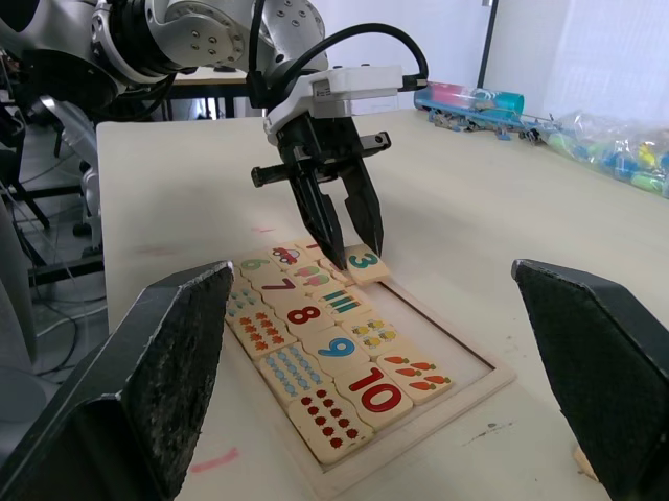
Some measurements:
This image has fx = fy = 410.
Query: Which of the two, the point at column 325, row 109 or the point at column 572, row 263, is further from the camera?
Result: the point at column 572, row 263
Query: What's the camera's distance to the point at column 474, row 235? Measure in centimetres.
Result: 38.0 cm
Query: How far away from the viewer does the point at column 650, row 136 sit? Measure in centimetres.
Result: 53.8 cm
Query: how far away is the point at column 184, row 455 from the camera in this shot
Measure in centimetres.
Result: 7.1 cm
